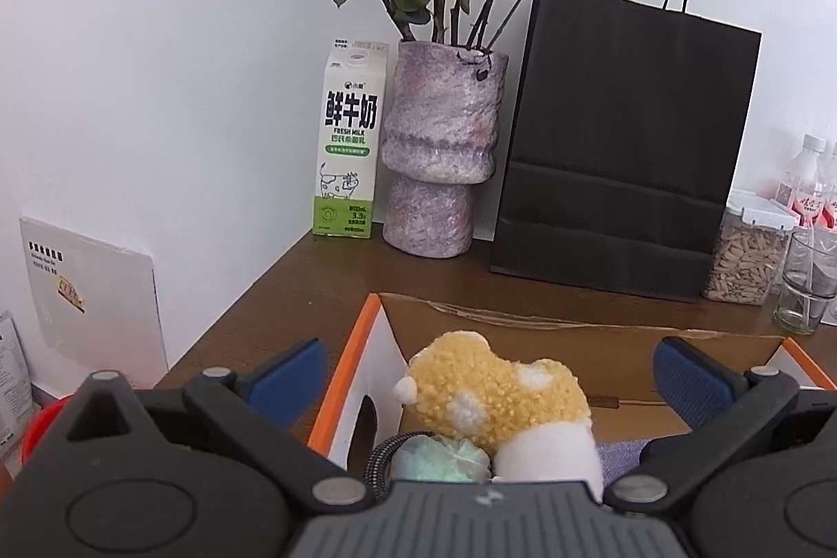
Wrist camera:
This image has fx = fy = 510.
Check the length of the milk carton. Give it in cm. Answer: Maybe 22.9 cm.
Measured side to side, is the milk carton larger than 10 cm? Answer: nope
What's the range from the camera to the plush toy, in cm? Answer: That's 24.5 cm.
